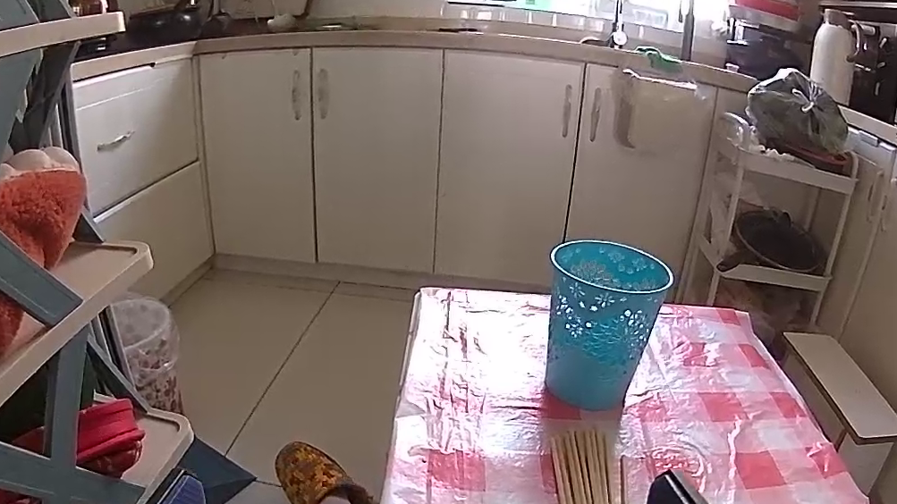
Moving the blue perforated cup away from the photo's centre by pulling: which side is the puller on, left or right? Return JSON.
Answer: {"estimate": "right"}
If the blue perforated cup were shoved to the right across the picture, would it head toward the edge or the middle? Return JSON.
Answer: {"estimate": "the edge"}
